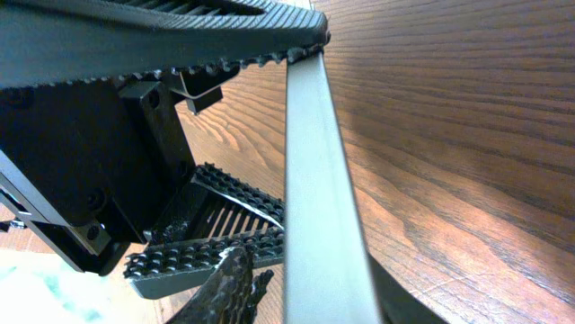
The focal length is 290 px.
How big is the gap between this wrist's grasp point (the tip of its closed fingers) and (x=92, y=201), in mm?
69

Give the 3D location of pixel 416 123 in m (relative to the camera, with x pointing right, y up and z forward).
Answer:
(0.083, 0.023, 0.184)

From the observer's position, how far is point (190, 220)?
0.437 ft

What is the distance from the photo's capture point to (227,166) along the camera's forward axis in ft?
1.243

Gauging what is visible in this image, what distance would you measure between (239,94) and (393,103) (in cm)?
26.7

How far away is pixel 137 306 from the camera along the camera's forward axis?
1.618ft

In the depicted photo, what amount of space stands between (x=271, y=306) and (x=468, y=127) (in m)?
0.193

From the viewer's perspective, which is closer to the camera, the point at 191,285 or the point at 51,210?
the point at 51,210

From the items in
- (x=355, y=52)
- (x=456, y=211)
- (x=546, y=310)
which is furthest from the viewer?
(x=355, y=52)

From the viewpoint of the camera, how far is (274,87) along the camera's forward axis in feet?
1.132

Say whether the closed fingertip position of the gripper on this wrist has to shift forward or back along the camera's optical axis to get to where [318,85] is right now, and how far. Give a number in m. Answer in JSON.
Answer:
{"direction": "back", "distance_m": 0.034}

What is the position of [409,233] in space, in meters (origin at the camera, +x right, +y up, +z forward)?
(0.071, -0.042, 0.166)

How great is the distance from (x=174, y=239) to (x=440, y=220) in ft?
0.440

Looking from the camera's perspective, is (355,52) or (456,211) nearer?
(456,211)

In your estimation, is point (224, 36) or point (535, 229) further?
point (535, 229)

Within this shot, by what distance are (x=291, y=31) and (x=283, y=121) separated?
246 mm

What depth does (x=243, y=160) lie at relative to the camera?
1.147ft

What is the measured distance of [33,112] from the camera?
0.078m

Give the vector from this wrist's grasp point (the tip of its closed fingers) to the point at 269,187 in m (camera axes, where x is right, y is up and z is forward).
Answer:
(-0.015, 0.008, 0.196)

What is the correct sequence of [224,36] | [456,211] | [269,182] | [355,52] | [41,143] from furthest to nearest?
[269,182], [355,52], [456,211], [41,143], [224,36]

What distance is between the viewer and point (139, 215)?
127 millimetres

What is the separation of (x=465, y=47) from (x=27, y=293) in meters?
1.048

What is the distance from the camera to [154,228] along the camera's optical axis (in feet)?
0.434

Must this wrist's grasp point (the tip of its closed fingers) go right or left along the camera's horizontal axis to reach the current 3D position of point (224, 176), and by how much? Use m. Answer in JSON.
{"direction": "left", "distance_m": 0.031}

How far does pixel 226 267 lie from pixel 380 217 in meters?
0.129

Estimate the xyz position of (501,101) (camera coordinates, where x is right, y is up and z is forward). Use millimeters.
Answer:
(112, 30, 149)

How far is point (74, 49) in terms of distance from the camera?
0.056m
